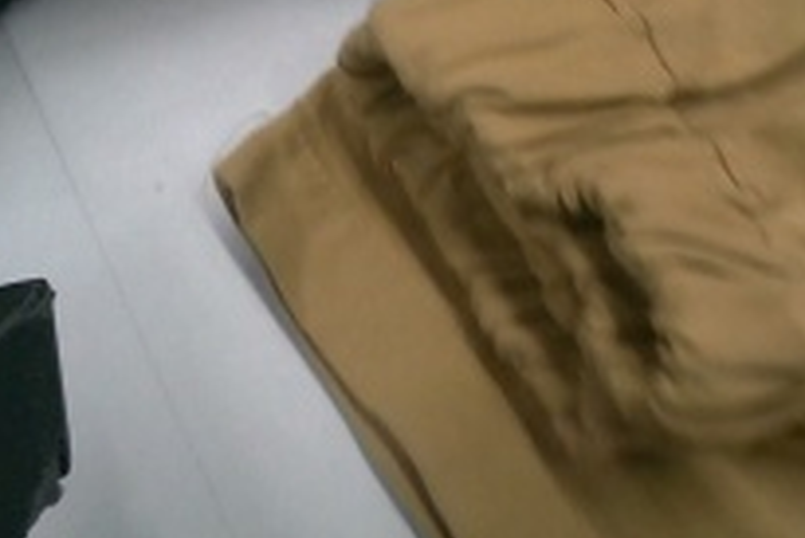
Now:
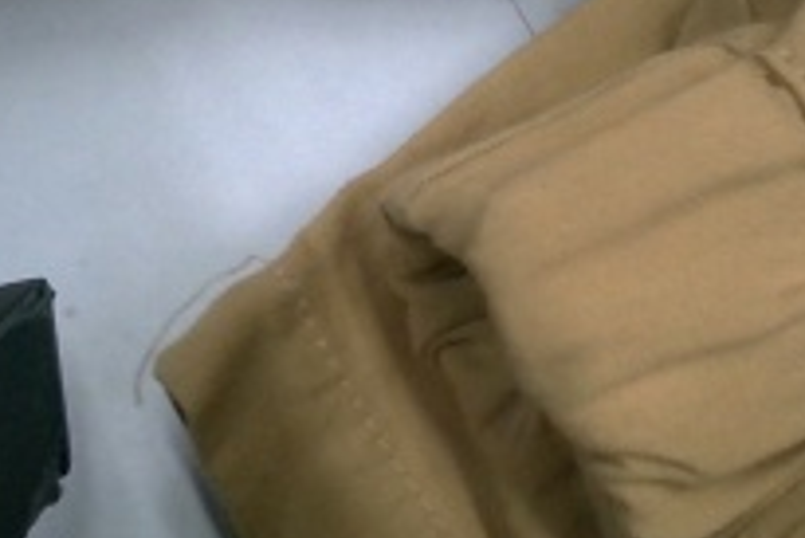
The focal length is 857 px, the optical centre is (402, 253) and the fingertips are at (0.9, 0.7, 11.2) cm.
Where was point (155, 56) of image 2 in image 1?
[199, 30]
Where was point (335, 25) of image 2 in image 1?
out of view
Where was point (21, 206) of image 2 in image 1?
[123, 130]
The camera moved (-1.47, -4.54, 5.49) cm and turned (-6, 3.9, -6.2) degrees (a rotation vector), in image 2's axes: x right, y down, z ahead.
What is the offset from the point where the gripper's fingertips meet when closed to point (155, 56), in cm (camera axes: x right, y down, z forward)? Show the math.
Same point in image 1: (199, 30)
Lens distortion: small
With the camera's turn undone = (199, 30) rotated by (6, -3.9, 6.2) degrees = (160, -99)
Shift in y = -99 - 56 = -155 px
Pixels from centre = -99 - 253 = -352 px
Depth = (focal length · move down - pixels from centre · move ahead) / shift = (857 · (-4.54) - (-352) · 5.49) / (-155) = (-3890.78 - (-1932.48)) / (-155) = -1958.3 / (-155) = 12.6 cm
Right of the camera = (x - centre x) · depth / focal length = (155 - 402) · 12.6 / 857 = -3.6 cm
Down from the camera = (y - centre y) · depth / focal length = (56 - 253) · 12.6 / 857 = -2.9 cm
Offset = (right, down, depth) - fingertips = (-3.6, -2.9, 12.6) - (0.9, 0.7, 11.2) = (-4.5, -3.6, 1.4) cm
Between the fingers? no
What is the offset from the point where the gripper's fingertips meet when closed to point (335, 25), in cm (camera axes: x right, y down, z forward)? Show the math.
Same point in image 1: out of view, so can't triangulate
Depth ≈ 12.6 cm
Right of the camera = (x - centre x) · depth / focal length = (335 - 402) · 12.6 / 857 = -1.0 cm
Down from the camera = (y - centre y) · depth / focal length = (25 - 253) · 12.6 / 857 = -3.4 cm
Offset = (right, down, depth) - fingertips = (-1.0, -3.4, 12.6) - (0.9, 0.7, 11.2) = (-1.9, -4.1, 1.4) cm
Between the fingers? no
